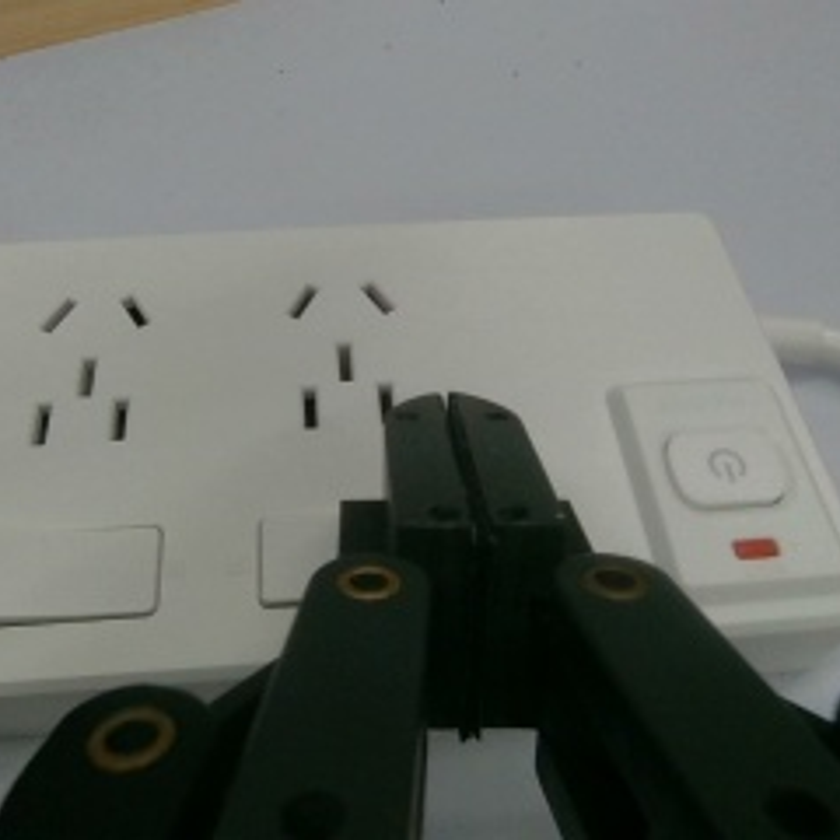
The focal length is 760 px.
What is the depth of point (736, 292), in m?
0.142
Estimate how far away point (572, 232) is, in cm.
14.9
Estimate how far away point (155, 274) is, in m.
0.142
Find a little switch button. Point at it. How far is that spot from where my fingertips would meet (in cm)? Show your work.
Where the fingertips would meet: at (433, 470), depth ≈ 11.4 cm
Little switch button: at (726, 463), depth ≈ 11.9 cm
Forward = object depth - fingertip depth = 11.9 - 11.4 = 0.5 cm
Right of the fingertips ≈ 4.7 cm
Down from the fingertips ≈ -0.1 cm
Total distance = sqrt(forward^2 + right^2 + down^2) = sqrt(0.5^2 + 4.7^2 + (-0.1)^2) = 4.7 cm
